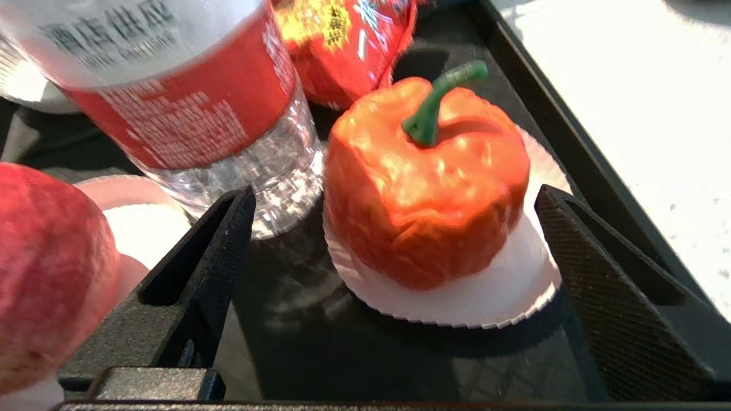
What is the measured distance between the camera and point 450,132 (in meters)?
0.122

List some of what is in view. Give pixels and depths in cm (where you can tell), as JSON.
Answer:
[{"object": "red label", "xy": [188, 96]}, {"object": "red snack packet", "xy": [348, 39], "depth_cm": 17.1}, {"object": "black tray", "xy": [571, 143]}]

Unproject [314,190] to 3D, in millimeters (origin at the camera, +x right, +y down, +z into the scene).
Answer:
(-24, -8, 167)

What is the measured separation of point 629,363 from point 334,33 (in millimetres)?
163

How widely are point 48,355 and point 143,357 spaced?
0.089 m

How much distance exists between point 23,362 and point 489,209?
0.496ft

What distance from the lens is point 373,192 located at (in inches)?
4.59

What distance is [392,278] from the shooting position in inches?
5.23

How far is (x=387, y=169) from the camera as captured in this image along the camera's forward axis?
0.117 meters

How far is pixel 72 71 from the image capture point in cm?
8.9

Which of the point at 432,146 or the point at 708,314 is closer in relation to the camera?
the point at 708,314

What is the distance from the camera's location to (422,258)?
0.386 feet

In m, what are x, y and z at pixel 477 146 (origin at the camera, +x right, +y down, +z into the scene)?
(0.035, -0.019, 0.117)

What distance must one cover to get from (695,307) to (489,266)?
0.245 feet

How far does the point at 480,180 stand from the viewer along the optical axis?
11.2 centimetres

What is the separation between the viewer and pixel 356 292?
0.141 metres

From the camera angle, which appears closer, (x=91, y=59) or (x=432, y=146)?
(x=91, y=59)

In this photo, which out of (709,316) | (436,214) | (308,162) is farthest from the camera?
(308,162)
